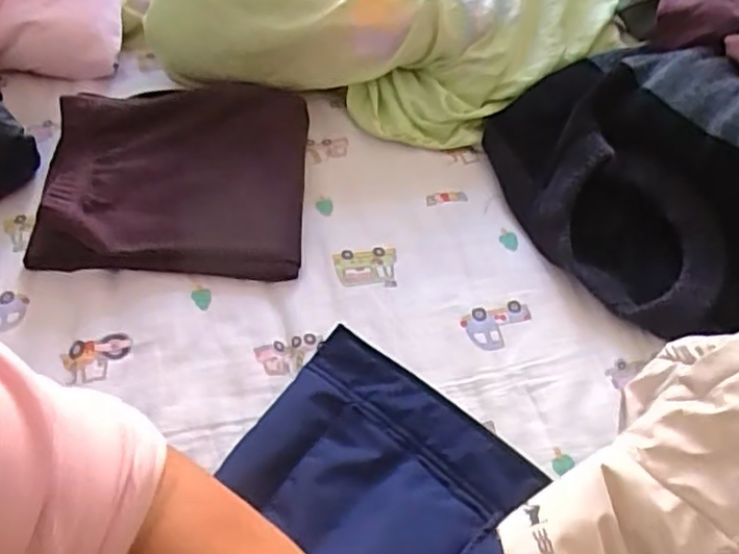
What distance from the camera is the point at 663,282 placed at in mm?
625

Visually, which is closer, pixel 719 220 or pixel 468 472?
pixel 468 472

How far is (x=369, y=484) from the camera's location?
0.513 meters

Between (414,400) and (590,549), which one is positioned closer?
(590,549)

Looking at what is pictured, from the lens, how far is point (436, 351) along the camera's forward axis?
59.9cm

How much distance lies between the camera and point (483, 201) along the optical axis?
714 mm

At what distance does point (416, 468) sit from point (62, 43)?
2.051ft

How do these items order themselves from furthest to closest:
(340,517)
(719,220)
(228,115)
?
(228,115), (719,220), (340,517)

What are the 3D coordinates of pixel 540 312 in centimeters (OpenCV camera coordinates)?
(15.4, 3.2, 62.8)

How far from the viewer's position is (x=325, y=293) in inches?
25.13

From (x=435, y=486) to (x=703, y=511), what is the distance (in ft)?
0.623

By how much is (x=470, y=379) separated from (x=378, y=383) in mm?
79

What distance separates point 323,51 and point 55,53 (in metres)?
0.316

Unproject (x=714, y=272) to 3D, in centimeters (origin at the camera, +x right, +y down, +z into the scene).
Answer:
(30.5, -0.4, 61.7)

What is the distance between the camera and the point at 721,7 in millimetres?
699

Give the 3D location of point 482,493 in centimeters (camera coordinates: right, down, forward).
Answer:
(8.5, 16.3, 52.6)

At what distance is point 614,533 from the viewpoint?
398 millimetres

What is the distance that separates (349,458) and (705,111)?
46.3cm

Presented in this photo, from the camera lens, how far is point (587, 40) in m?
0.815

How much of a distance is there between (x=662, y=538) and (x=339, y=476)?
22.3 centimetres

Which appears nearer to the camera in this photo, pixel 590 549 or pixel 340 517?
pixel 590 549

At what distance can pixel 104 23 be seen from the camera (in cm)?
82.0

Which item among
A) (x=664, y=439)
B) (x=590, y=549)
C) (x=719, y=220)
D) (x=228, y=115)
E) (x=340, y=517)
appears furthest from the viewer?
(x=228, y=115)
